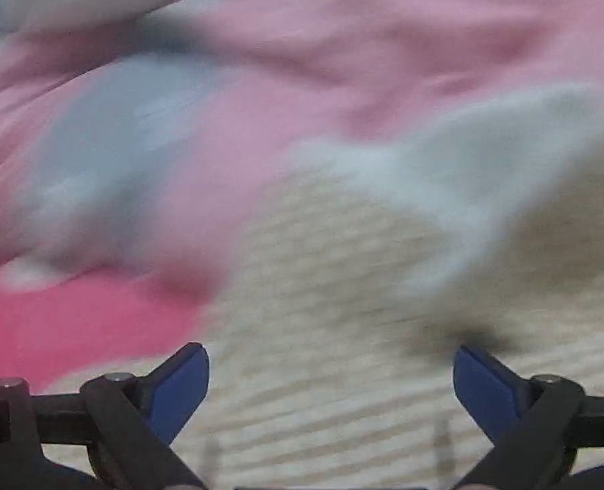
the garment @ (394, 313) distance from viewpoint:
213 millimeters.
direct distance the garment @ (394, 313)–point (105, 253):
202 millimeters.
distant one of point (14, 91), point (350, 355):
Point (14, 91).
